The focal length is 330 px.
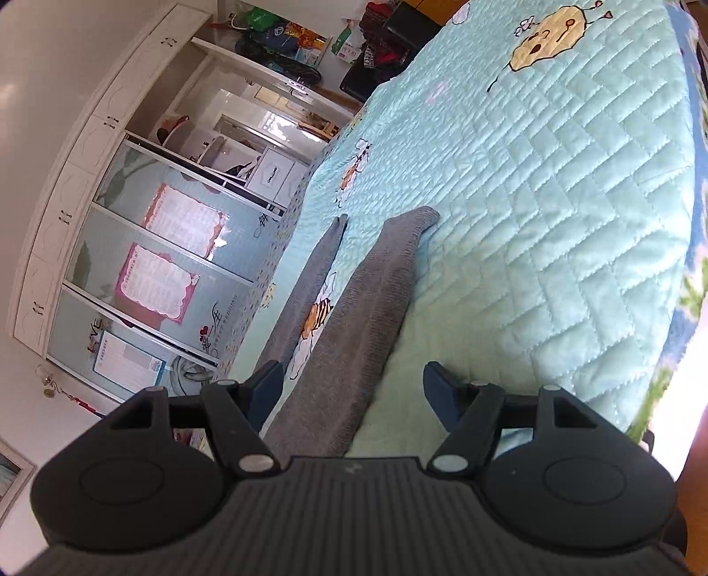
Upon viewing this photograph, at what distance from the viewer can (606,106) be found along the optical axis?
0.11m

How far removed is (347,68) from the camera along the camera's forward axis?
216.4 cm

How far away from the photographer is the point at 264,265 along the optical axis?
1418 millimetres

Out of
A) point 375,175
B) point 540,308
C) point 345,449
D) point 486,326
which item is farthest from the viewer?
point 375,175

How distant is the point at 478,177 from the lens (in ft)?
0.64

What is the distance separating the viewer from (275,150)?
90.16 inches

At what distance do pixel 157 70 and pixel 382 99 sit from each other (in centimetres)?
248.1

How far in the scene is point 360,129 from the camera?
0.66m

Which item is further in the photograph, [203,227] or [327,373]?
[203,227]

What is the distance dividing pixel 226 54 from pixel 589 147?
2761 mm

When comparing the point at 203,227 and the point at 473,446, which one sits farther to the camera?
the point at 203,227

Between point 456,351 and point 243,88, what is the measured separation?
3.48 meters

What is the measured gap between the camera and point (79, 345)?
77.64 inches

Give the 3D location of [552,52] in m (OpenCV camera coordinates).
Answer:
(0.139, -0.168, 0.156)

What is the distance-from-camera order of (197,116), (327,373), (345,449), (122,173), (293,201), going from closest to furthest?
1. (345,449)
2. (327,373)
3. (293,201)
4. (122,173)
5. (197,116)

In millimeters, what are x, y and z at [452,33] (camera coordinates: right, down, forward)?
(147, -391, 373)

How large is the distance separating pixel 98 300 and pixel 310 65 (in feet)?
8.43

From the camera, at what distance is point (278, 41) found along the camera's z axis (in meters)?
2.05

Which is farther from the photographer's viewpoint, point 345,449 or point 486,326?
point 345,449

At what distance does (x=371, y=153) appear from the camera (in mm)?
467

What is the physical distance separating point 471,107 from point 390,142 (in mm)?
177

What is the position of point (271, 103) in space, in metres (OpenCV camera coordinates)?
(-0.855, -1.879, 2.862)

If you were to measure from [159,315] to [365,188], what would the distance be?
2.36m
